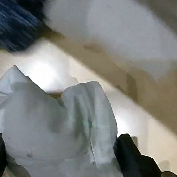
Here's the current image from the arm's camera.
How far is the pale white garment located at x=60, y=145 from pixel x=120, y=161? Answer in mm. Use a full sentence.
Answer:
In the real scene, the pale white garment located at x=60, y=145 and pixel x=120, y=161 are separated by 37 mm, point to point.
Along the viewing direction, how far away is the pale white garment located at x=60, y=145? Answer in mm. Use a full sentence.
Answer:
The camera sees the pale white garment located at x=60, y=145 at a depth of 94 mm.
Work out how far pixel x=120, y=161 is from the camera's viewpoint. Answer in mm. Use a full sentence.
Answer:
Measured from the camera, pixel x=120, y=161 is 106 mm away.
What's the distance from my viewpoint to pixel x=84, y=31? Answer in mm. Use a full sentence.
Answer:
Pixel x=84, y=31 lies at roughly 112 mm from the camera.
Please report the distance between the lens and pixel x=28, y=129. Answer in mm. Use a full sentence.
Answer:
From where the picture was taken, pixel x=28, y=129 is about 90 mm away.
How far off is pixel x=148, y=47 from whoever took this picture? Answer in mm. Use a full sentence.
Answer:
The estimated depth of pixel x=148, y=47 from the camera is 115 mm.
